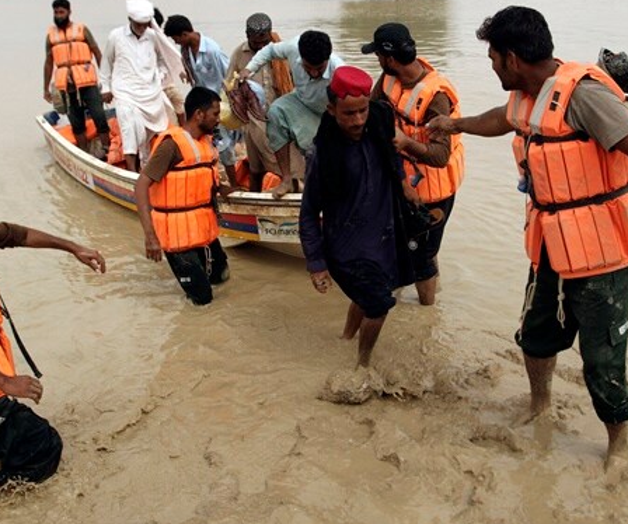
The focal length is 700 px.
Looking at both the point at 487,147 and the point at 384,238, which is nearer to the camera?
the point at 384,238

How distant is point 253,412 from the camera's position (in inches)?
156

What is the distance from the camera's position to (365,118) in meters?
3.40

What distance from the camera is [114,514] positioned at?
127 inches

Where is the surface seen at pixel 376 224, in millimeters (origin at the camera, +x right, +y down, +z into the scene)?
(332, -199, 3737)

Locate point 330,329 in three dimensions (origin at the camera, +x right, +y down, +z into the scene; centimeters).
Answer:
(11, 47, 486)

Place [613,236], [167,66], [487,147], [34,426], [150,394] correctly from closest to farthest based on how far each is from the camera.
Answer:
[613,236] < [34,426] < [150,394] < [167,66] < [487,147]

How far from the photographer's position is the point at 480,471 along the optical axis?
10.8 ft

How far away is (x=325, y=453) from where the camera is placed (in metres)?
3.55

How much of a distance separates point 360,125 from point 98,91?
5642mm

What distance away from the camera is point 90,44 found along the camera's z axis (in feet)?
26.2

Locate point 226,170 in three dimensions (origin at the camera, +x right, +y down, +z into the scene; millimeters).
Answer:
(-796, -835, 6331)

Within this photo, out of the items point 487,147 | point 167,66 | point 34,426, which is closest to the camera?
point 34,426

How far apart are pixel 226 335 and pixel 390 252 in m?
1.56

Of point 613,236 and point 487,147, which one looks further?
point 487,147

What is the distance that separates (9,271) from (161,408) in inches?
117

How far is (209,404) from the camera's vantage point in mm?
4080

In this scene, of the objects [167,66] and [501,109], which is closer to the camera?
[501,109]

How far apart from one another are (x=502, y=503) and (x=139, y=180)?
10.0ft

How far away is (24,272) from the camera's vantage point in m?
6.23

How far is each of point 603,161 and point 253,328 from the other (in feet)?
9.33

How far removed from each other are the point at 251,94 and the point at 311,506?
3264mm

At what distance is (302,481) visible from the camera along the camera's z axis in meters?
3.35
